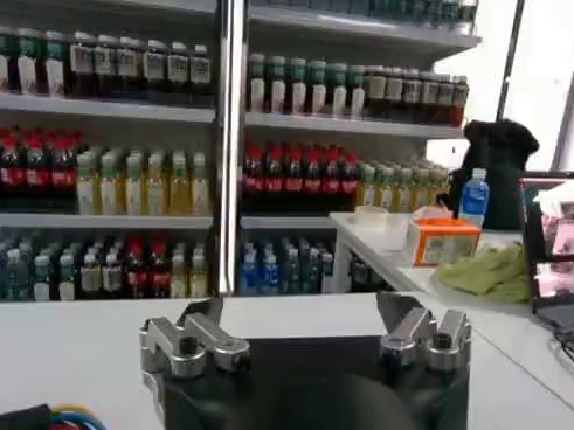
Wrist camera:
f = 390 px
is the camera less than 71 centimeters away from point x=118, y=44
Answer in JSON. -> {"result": false}
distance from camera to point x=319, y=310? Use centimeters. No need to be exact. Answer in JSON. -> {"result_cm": 61}
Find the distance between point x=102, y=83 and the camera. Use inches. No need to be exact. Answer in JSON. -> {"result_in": 48}
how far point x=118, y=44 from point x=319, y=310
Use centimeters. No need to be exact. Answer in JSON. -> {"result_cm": 108}
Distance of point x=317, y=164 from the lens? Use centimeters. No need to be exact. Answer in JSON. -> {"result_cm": 140}
